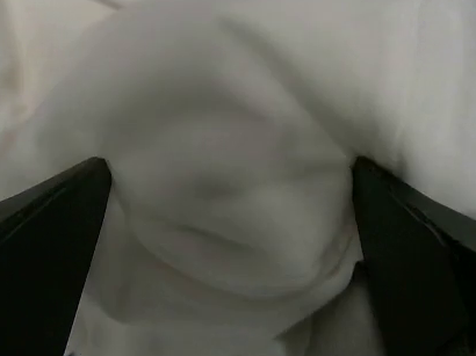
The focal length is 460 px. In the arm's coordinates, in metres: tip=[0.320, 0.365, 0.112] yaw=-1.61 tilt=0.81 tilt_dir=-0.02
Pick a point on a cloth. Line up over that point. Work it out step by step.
Cloth: at (415, 15)
Spot straight below the gripper: (229, 171)
Offset right in the image ≈ 0.055 m
Offset up in the image ≈ 0.049 m
Image right, in the arm's axes = (cos(yaw), sin(yaw)) = (cos(-1.61), sin(-1.61)) = (-0.039, -0.999)
Image up, in the arm's axes = (-sin(yaw), cos(yaw)) = (0.999, -0.039)
Move = offset right * image right + offset up * image up = 0.055 * (-0.039, -0.999) + 0.049 * (0.999, -0.039) = (0.047, -0.057) m
Target = tip + move = (0.320, 0.365) + (0.047, -0.057) = (0.367, 0.308) m
Length of the move = sqrt(0.047^2 + (-0.057)^2) = 0.074 m
Lined up before moving (within 0.02 m)? 0.074 >= 0.02, so no
